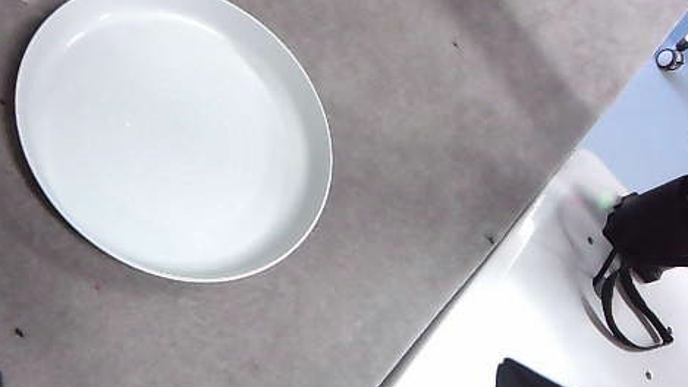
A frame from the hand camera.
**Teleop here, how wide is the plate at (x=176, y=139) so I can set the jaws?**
0.188 m

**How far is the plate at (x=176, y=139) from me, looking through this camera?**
0.388 m

